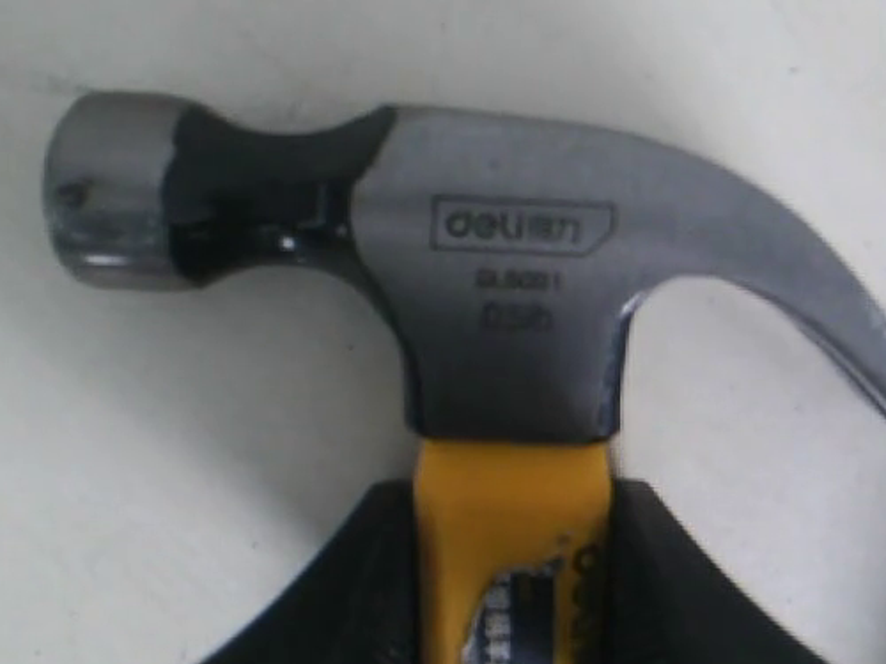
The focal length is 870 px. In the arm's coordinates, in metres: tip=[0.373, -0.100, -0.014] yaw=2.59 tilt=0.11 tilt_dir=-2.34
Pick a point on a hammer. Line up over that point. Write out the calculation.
Hammer: at (511, 280)
Going straight down, the gripper lands at: (519, 543)
Gap right in the image ≈ -0.002 m
Gap up in the image ≈ 0.039 m
Image right, in the arm's axes = (cos(yaw), sin(yaw)) = (cos(2.59), sin(2.59)) = (-0.852, 0.524)
Image up, in the arm's axes = (-sin(yaw), cos(yaw)) = (-0.524, -0.852)
Move = gap right × image right + gap up × image up = -0.002 × (-0.852, 0.524) + 0.039 × (-0.524, -0.852) = (-0.019, -0.034) m
Goal = tip + move = (0.373, -0.100) + (-0.019, -0.034) = (0.354, -0.134) m
Distance to move = √((-0.019)² + (-0.034)²) = 0.039 m
Already lined up (within 0.02 m)? 0.039 ≥ 0.02, so no
